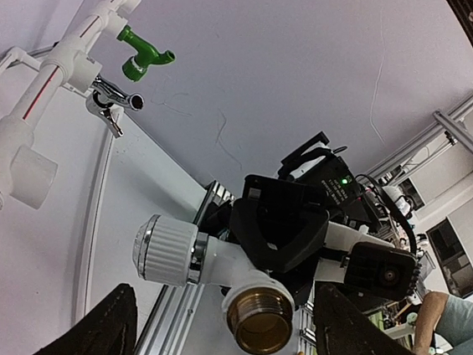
How far is the white faucet near (219, 262) in front of your fingers, counting only the gripper's forward direction? Reply in plain English.
Answer: Approx. 3.7 centimeters.
From the jaws, how far left or right is the white faucet near (219, 262)? Reply in plain English.
Answer: 0.5 centimeters left, roughly.
